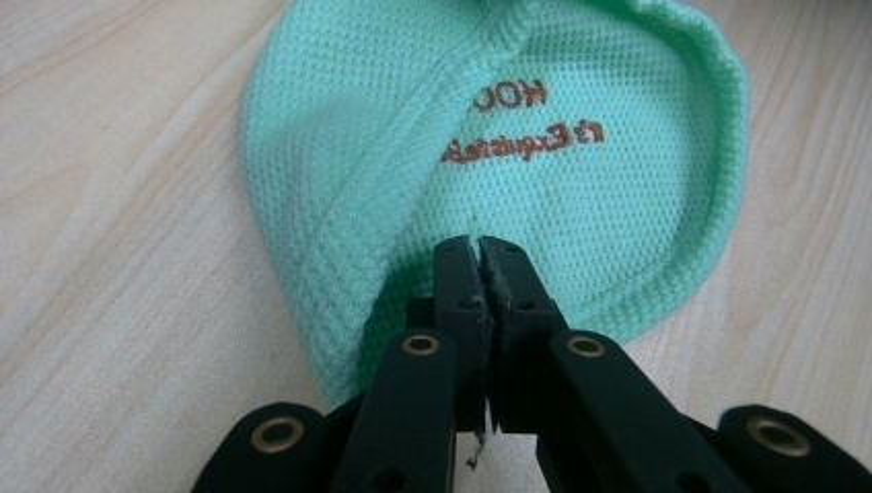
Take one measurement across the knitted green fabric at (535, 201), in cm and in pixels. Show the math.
Physical size ≈ 12.5 cm
Endpoints: (253, 201), (739, 201)
Size in the image = 739 − 253 = 486 px
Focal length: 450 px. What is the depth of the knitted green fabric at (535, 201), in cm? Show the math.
Distance from the camera = focal length × physical size ÷ size in the image = 450 × 12.5 ÷ 486 = 11.6 cm
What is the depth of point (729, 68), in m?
0.124
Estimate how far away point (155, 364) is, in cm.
9.9
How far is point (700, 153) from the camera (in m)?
0.122
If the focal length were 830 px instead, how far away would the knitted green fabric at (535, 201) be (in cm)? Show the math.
Distance from the camera = focal length × physical size ÷ size in the image = 830 × 12.5 ÷ 486 = 21.3 cm
